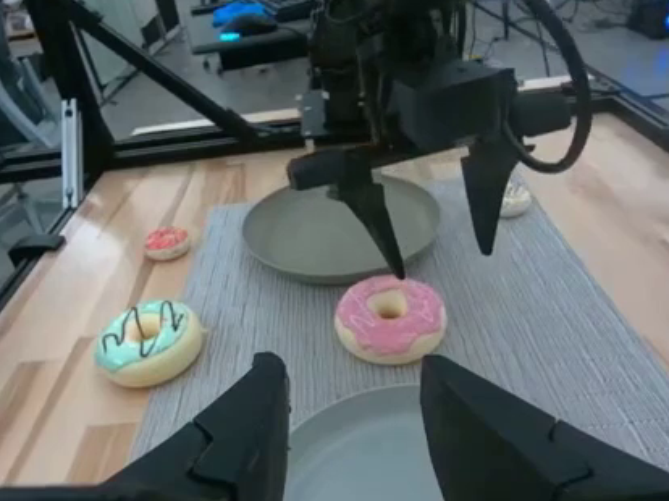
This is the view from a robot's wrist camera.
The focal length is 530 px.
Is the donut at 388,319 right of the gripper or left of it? right
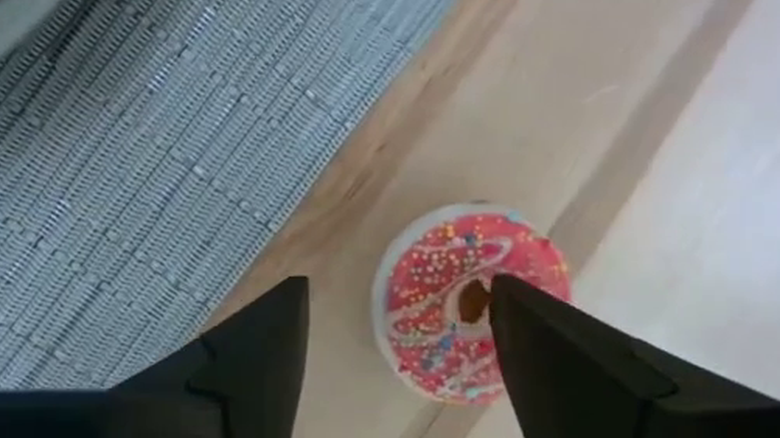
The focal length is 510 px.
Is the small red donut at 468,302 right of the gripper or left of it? right
